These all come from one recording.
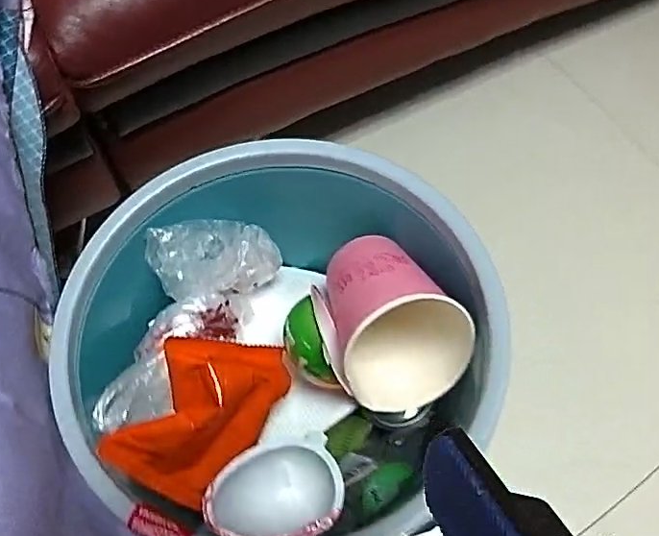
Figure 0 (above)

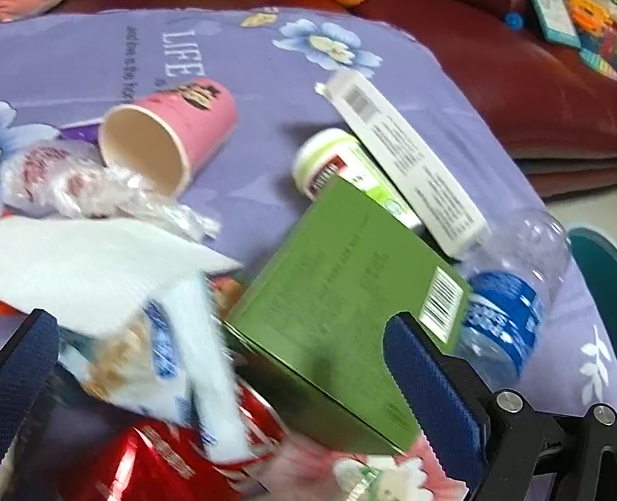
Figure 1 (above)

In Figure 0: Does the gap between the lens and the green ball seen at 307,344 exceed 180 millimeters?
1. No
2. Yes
2. Yes
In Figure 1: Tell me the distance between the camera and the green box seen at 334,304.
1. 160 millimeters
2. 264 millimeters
1. 160 millimeters
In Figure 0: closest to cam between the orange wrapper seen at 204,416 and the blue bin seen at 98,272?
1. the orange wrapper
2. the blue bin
1. the orange wrapper
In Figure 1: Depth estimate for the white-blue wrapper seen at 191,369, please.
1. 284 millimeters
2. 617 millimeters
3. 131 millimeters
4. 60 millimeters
3. 131 millimeters
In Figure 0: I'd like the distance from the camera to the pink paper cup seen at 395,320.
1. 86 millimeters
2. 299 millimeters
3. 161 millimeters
2. 299 millimeters
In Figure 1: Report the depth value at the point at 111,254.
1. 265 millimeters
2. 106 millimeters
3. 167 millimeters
3. 167 millimeters
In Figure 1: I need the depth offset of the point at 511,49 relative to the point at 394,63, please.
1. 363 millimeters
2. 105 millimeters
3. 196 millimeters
1. 363 millimeters
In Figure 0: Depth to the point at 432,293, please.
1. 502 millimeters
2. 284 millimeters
2. 284 millimeters
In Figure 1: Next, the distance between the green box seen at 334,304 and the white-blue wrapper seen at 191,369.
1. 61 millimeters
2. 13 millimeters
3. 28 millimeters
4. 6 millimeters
1. 61 millimeters
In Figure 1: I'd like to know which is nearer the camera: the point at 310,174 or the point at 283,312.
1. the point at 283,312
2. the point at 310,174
1. the point at 283,312
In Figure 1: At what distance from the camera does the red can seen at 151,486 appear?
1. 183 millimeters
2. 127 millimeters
2. 127 millimeters
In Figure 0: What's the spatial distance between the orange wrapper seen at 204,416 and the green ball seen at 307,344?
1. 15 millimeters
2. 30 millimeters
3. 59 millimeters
3. 59 millimeters
